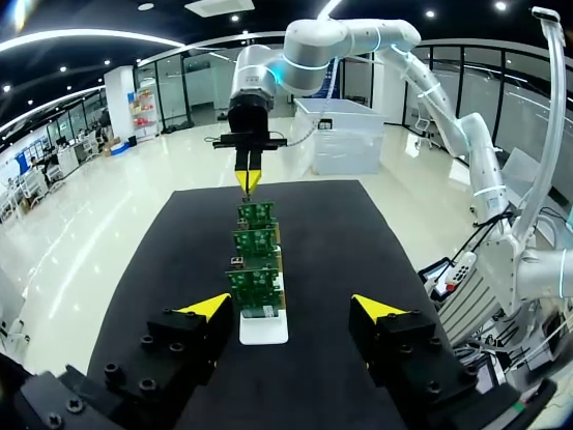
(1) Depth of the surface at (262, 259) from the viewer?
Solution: It's about 34.3 cm away.
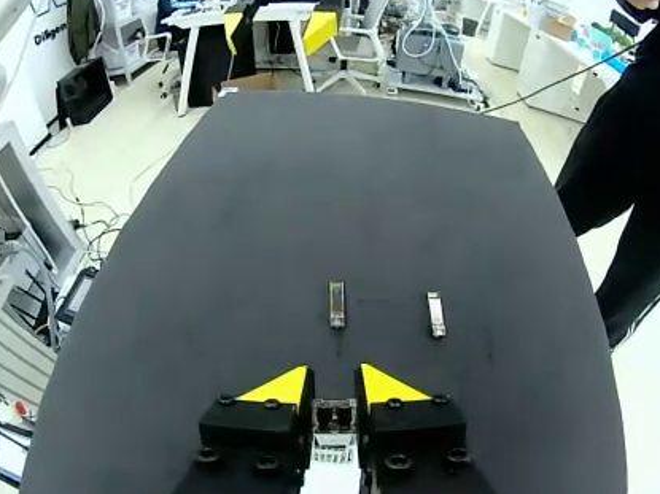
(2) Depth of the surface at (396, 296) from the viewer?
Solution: It's about 36.4 cm away.
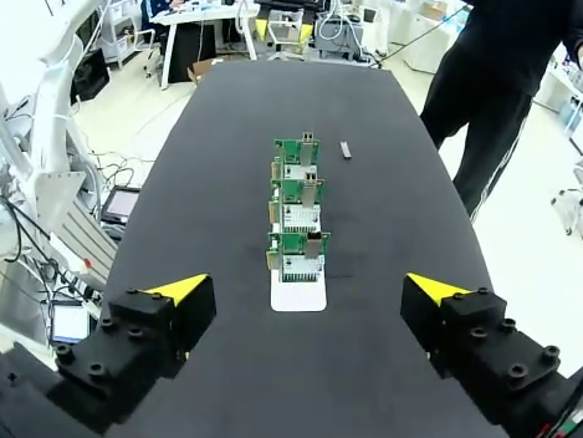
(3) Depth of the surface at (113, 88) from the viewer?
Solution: It's about 226.1 cm away.
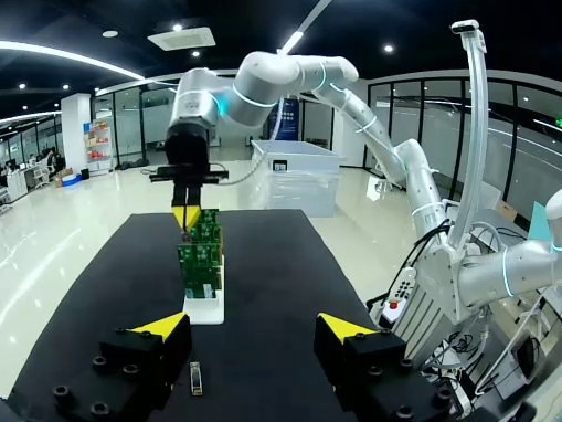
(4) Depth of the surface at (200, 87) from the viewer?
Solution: It's about 40.7 cm away.
